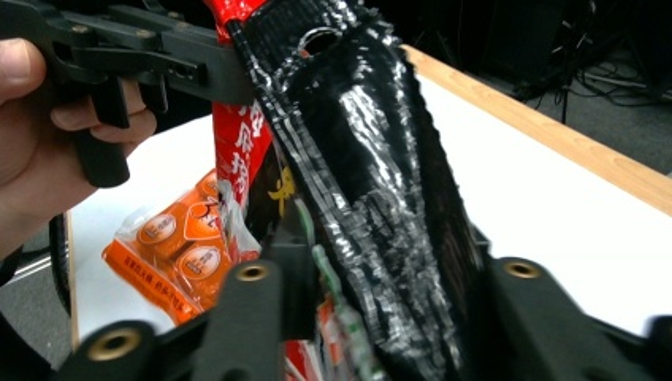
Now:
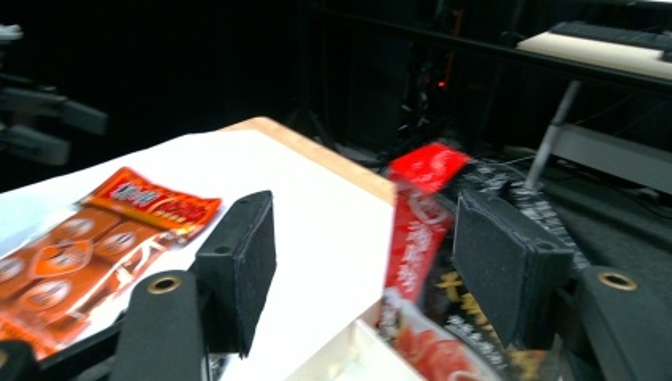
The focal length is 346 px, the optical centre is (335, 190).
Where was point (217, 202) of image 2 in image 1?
hidden
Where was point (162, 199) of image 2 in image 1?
hidden
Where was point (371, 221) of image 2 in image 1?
[572, 199]
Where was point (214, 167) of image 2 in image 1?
hidden
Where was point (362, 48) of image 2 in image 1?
out of view
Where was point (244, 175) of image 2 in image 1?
hidden
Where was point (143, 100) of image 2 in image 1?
hidden
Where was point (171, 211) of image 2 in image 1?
hidden
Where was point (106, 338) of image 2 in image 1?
on the gripper
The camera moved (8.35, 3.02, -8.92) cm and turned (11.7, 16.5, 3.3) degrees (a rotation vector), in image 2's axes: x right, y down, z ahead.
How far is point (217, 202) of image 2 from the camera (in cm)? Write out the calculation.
In image 1: hidden, so can't triangulate
Depth ≈ 47.7 cm
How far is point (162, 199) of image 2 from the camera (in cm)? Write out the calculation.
In image 1: hidden, so can't triangulate
Depth ≈ 48.9 cm
